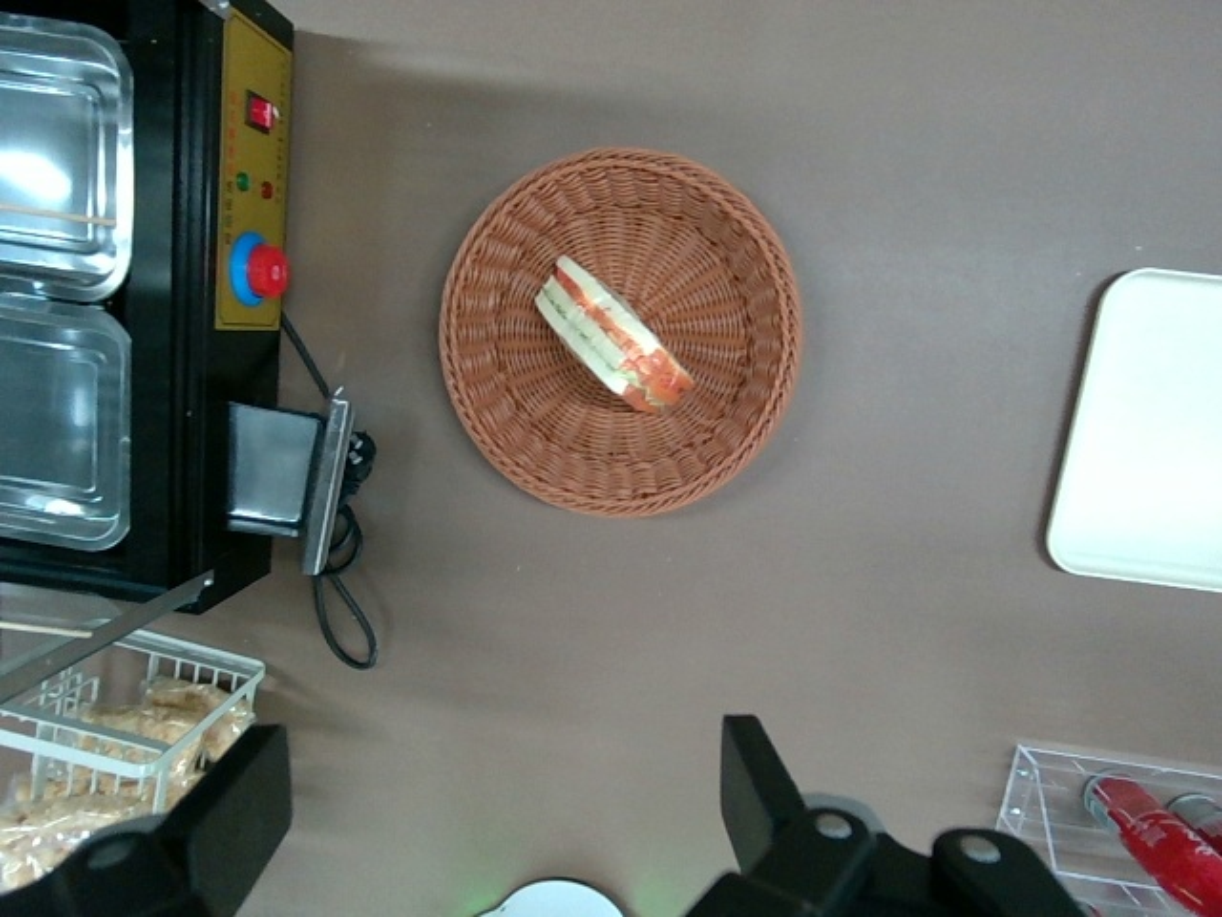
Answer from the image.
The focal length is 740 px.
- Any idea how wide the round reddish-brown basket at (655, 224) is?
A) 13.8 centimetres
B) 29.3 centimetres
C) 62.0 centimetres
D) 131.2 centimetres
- B) 29.3 centimetres
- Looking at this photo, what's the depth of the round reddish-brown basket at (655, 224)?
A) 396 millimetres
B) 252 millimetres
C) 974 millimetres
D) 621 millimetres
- D) 621 millimetres
